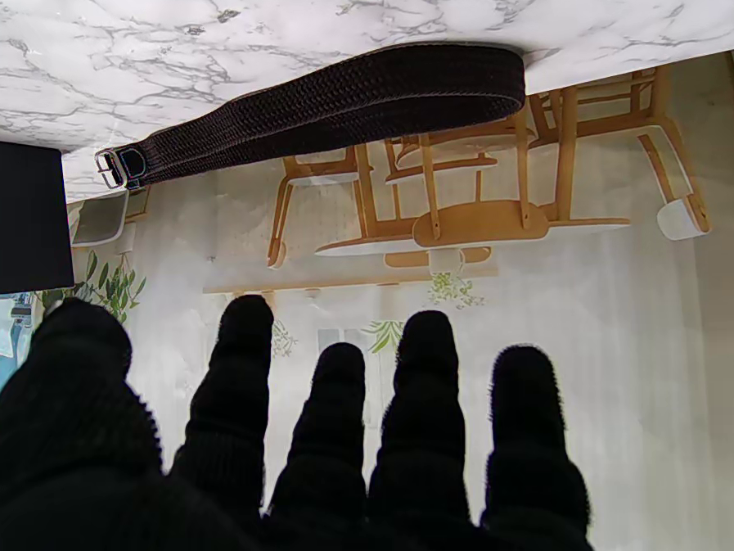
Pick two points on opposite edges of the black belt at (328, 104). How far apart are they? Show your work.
Physical span ≈ 35.9 cm
Endpoints: (135, 141), (523, 68)
Span in pixels = √((523 - 135)² + (141 - 68)²) = 395 px
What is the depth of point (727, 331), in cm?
52.8
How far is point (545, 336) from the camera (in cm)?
59.5
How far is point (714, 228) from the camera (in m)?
0.539
